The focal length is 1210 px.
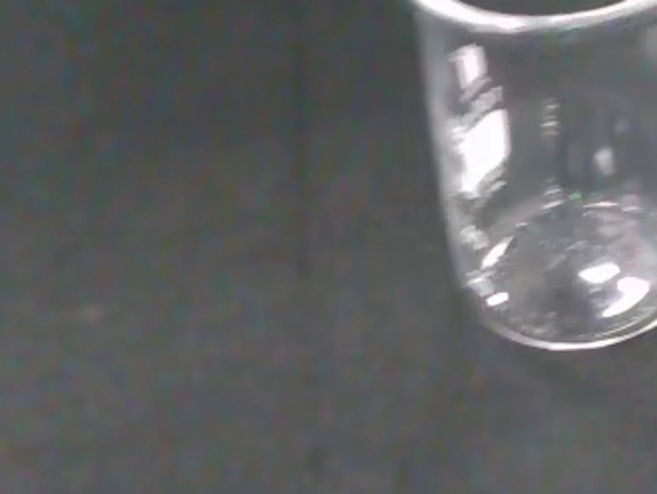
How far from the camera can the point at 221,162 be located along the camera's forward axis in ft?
1.038

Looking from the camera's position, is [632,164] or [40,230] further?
[40,230]

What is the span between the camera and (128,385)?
0.262 m

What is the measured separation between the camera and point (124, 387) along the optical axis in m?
0.261

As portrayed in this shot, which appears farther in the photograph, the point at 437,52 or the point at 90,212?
the point at 90,212

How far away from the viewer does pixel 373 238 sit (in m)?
0.283

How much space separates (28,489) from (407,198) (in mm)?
109

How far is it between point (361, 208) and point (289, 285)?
29mm

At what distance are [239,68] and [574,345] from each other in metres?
0.146

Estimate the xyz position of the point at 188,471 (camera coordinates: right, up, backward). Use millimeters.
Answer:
(-28, -45, -240)

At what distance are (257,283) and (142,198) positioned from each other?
0.162ft

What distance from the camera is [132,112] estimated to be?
0.341 meters

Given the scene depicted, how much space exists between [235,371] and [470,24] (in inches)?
3.87

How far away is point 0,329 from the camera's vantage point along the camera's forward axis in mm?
283

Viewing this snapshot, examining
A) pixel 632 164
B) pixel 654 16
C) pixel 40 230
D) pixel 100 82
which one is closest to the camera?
pixel 654 16

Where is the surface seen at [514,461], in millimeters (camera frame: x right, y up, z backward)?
(35, -41, -226)

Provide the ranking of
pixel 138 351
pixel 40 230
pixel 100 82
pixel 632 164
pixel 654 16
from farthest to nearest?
pixel 100 82
pixel 40 230
pixel 138 351
pixel 632 164
pixel 654 16

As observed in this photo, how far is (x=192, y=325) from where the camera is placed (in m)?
0.272

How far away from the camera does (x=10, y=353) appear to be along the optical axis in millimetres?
276

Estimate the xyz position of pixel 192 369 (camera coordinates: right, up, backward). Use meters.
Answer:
(-0.029, -0.026, -0.262)

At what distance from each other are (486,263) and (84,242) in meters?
0.108

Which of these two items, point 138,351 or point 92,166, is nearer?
point 138,351

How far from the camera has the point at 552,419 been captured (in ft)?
0.762
